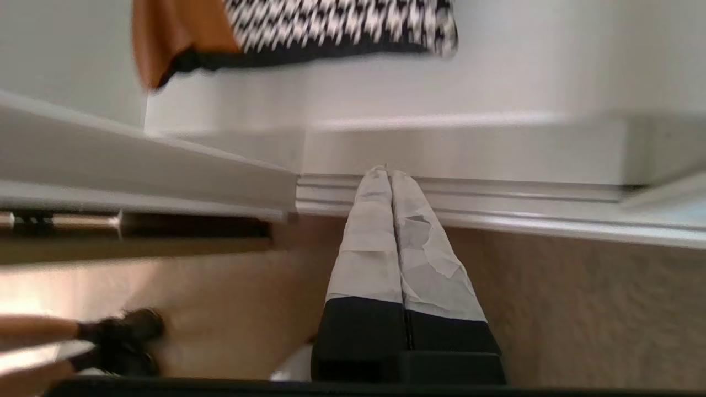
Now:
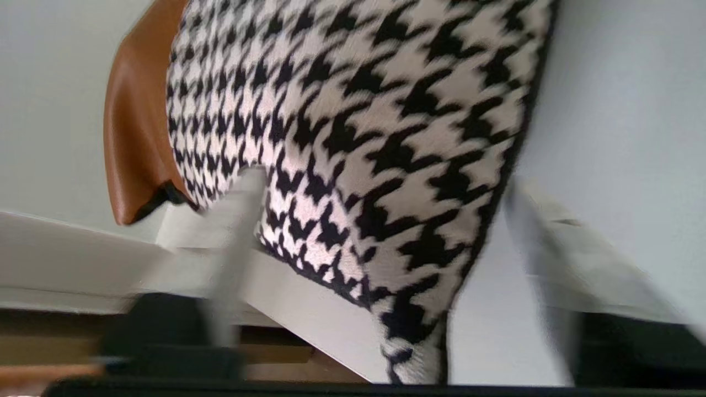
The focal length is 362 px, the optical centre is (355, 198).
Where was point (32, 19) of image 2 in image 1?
out of view
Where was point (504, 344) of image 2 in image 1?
[449, 85]
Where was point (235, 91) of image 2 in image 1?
out of view
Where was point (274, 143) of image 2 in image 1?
out of view
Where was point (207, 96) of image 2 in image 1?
out of view
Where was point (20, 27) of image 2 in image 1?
out of view
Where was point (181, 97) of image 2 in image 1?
out of view
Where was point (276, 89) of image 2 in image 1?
out of view
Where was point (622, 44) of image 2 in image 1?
out of view
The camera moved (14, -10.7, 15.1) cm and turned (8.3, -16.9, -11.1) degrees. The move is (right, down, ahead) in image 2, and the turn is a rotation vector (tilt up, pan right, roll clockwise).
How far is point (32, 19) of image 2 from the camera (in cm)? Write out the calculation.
In image 1: out of view, so can't triangulate
Depth by eye ≈ 38.7 cm
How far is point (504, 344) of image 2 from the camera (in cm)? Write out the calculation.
In image 1: (449, 85)
Lens distortion: small
Corrected for the turn = (449, 85) rotated by (-8.3, 16.9, 11.1) degrees = (589, 162)
Disparity in y = 162 - 344 = -182 px
Pixels from centre = 162 - 198 = -36 px
Depth = (focal length * move down - pixels from centre * move ahead) / disparity = (362 * (-10.7) - (-36) * 15.1) / (-182) = (-3873.4 - (-543.6)) / (-182) = -3329.8 / (-182) = 18.3 cm
